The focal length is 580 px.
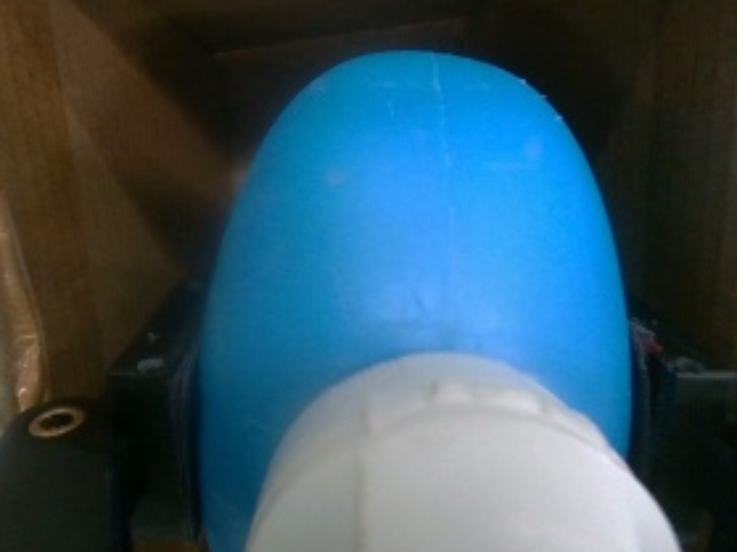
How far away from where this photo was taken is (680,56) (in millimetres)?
87

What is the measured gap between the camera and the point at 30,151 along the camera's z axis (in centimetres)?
7.2

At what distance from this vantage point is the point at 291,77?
8.41 inches

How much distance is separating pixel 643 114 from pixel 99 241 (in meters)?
0.087

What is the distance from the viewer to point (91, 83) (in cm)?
9.3

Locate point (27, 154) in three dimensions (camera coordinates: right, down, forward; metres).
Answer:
(-0.044, -0.016, 0.071)

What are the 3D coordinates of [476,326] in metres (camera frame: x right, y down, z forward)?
(0.012, 0.006, 0.068)

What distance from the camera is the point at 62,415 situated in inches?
2.53

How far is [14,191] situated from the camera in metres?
0.067

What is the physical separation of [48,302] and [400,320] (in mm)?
47

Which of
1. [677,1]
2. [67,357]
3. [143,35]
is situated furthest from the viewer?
[143,35]

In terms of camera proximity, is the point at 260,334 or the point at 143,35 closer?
the point at 260,334

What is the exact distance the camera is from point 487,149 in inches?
2.85

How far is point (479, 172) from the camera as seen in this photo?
71mm

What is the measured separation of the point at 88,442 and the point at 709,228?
0.285 ft

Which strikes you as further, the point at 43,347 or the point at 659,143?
the point at 659,143

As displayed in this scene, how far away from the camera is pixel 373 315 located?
66mm

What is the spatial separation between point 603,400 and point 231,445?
48 mm

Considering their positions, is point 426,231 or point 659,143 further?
point 659,143

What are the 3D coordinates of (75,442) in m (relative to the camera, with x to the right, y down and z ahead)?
(-0.032, 0.018, 0.061)

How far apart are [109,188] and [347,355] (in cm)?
5.6

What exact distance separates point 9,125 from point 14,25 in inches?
0.57

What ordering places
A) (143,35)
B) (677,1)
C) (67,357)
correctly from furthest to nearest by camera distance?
1. (143,35)
2. (677,1)
3. (67,357)
